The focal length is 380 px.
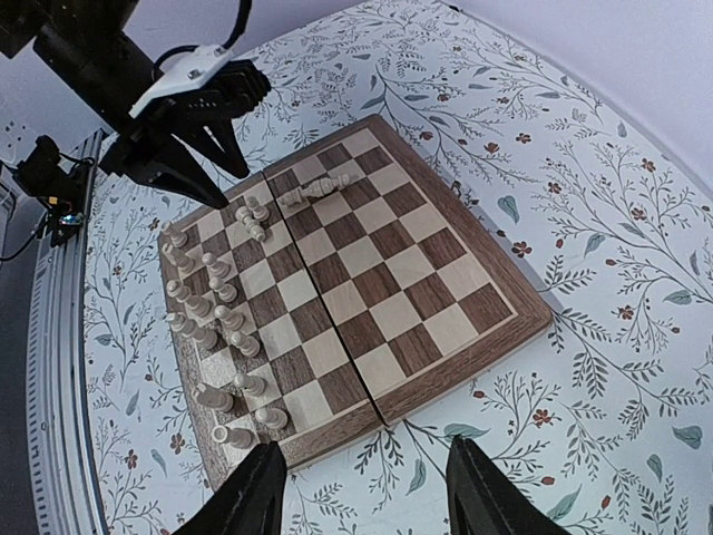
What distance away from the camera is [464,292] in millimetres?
275

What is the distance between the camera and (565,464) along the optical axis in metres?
0.22

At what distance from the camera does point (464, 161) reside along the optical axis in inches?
14.55

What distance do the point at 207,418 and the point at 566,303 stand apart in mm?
303

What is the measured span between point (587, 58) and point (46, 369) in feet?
2.69

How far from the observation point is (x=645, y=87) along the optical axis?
1.059 ft

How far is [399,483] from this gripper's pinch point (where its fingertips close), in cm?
18.2

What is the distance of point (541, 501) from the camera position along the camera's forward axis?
0.21 meters

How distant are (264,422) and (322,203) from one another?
0.20 meters

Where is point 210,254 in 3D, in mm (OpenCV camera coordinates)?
(-144, -10, 353)

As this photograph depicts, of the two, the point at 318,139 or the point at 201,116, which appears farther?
the point at 318,139

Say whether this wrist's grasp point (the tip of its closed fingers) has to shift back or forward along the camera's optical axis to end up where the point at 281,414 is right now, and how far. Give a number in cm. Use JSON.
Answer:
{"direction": "forward", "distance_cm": 16.1}

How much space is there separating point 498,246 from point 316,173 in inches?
7.52

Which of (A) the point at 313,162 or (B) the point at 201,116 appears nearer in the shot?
(B) the point at 201,116

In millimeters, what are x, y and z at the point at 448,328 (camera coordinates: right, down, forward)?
(65, 45, 265)

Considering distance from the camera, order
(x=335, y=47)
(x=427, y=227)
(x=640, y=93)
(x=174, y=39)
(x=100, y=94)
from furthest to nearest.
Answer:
(x=174, y=39)
(x=335, y=47)
(x=640, y=93)
(x=427, y=227)
(x=100, y=94)

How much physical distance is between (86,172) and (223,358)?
54.0 centimetres

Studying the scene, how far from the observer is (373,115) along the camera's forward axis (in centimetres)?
40.0

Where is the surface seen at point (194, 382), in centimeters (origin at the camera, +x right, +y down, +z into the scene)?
(-13.7, 9.9, 28.9)

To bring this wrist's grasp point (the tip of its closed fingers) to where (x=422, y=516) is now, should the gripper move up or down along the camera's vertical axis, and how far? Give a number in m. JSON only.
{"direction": "down", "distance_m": 0.124}

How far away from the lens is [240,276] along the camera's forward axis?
33.1cm

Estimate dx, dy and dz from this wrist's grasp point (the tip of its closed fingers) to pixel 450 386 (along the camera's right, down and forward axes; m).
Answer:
(0.062, 0.030, 0.151)

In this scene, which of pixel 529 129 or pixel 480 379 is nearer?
pixel 480 379

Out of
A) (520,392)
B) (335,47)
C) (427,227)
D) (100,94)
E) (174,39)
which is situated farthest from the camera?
(174,39)

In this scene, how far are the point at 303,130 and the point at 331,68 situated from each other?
5.73 inches

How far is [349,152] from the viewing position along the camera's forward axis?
37.8cm

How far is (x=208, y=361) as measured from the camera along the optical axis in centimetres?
29.6
